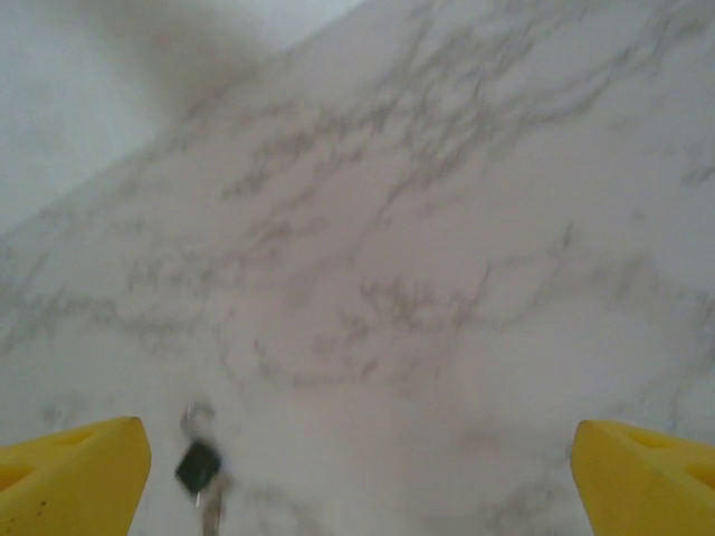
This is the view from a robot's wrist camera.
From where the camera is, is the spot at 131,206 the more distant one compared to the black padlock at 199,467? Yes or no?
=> Yes
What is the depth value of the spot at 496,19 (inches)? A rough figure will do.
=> About 14 inches from the camera.
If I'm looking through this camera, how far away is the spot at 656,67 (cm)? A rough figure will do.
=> Maybe 28 centimetres.
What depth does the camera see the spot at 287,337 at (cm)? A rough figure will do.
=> I'd estimate 34 centimetres.
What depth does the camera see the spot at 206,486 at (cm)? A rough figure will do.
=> Roughly 32 centimetres from the viewpoint.
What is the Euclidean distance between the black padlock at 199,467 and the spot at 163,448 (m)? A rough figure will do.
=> It comes to 0.06 metres.
